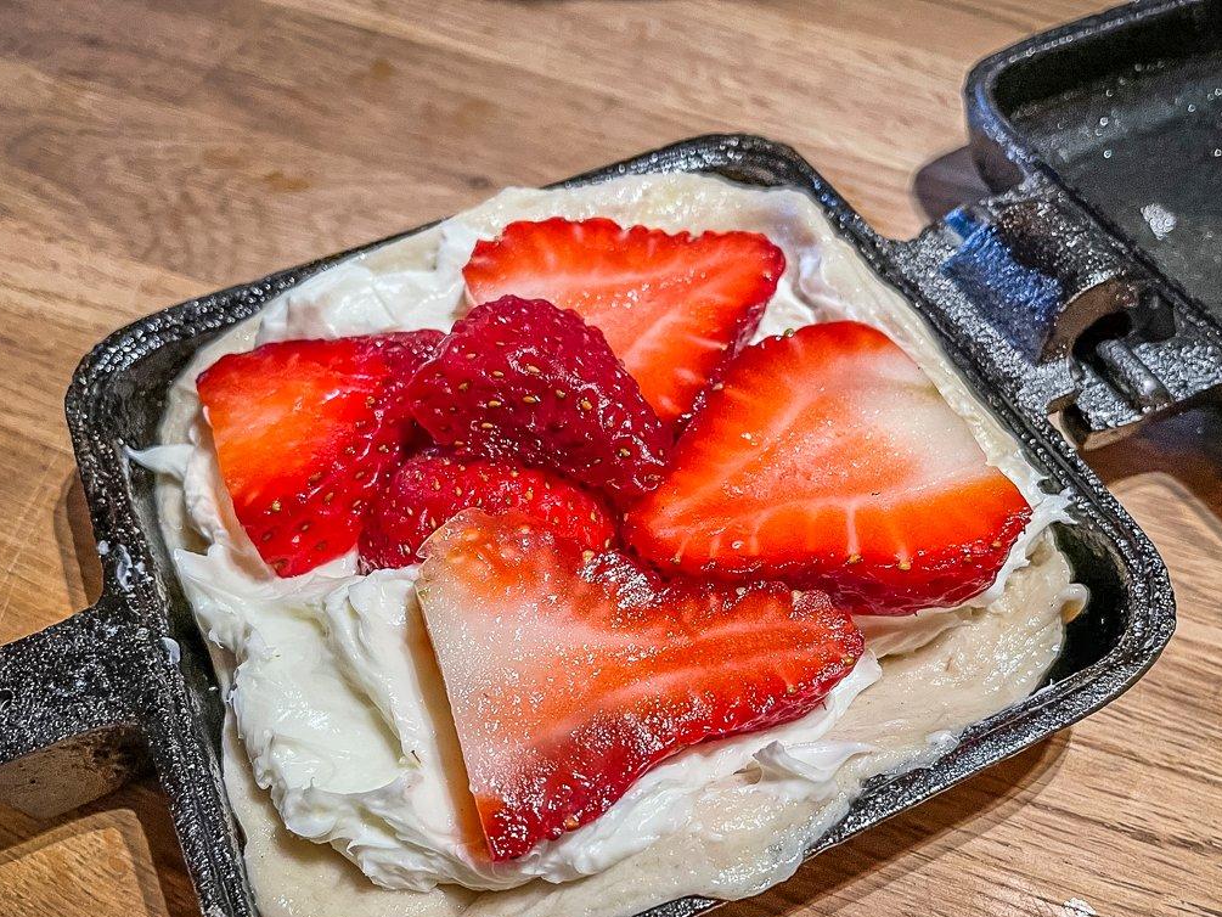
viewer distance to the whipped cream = 0.180 m
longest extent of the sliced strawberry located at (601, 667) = 0.045 m
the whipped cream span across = 0.095 m
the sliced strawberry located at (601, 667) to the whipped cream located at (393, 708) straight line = 0.023 m
